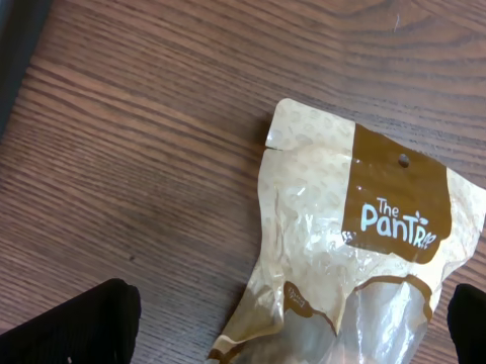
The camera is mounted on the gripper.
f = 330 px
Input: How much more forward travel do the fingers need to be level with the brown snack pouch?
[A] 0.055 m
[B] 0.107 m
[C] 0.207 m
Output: A
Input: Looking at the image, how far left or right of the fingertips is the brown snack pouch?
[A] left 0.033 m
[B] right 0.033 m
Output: B
